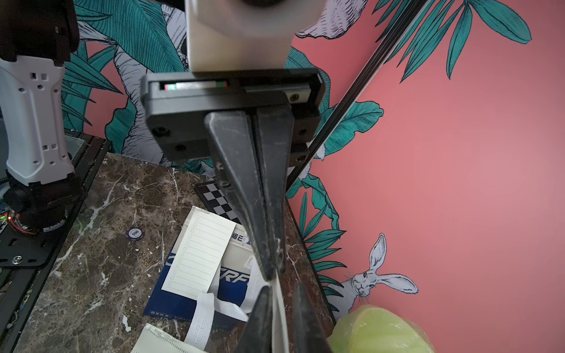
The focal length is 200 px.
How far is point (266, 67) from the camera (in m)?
0.116
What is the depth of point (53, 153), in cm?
32.9
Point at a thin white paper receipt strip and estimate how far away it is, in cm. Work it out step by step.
Pixel: (207, 231)
Opposite edges: (179, 248), (219, 264)
Apparent size = sqrt((219 - 179)^2 + (264 - 248)^2) = 43 px
Physical size: about 7.0 cm
Distance from the camera = focal length * physical size / apparent size = 200 * 7.0 / 43 = 32.6 cm
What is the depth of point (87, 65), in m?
0.512
